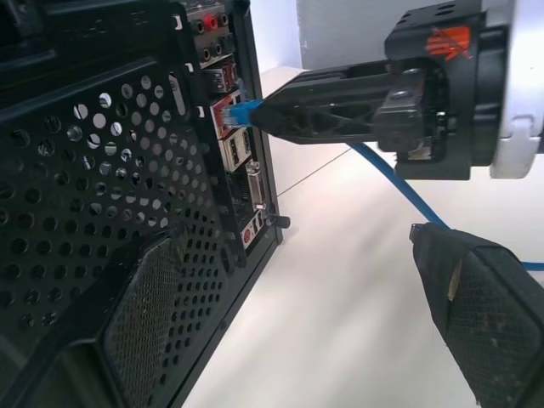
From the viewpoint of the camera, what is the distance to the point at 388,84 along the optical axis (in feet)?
0.394

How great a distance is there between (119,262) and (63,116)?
6.0 centimetres

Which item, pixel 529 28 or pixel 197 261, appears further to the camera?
pixel 197 261

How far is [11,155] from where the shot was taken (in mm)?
92

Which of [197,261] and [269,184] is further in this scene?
[269,184]

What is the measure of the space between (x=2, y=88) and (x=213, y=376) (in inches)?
6.99

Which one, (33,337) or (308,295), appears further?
(308,295)

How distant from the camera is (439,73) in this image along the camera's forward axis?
112 millimetres

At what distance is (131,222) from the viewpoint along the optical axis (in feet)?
0.444

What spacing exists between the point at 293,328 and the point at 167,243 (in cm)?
15.1

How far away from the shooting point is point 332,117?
13.6cm

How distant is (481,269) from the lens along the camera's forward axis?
0.223 feet

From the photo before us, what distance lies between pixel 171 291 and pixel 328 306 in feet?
0.512

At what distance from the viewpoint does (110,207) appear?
0.410 feet

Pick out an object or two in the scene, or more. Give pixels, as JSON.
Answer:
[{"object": "cable", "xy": [406, 189]}]

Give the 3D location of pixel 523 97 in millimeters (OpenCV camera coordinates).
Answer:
(76, -33, 100)

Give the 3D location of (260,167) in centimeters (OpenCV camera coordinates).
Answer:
(-0.8, -2.8, 23.8)

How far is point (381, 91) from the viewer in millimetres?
122
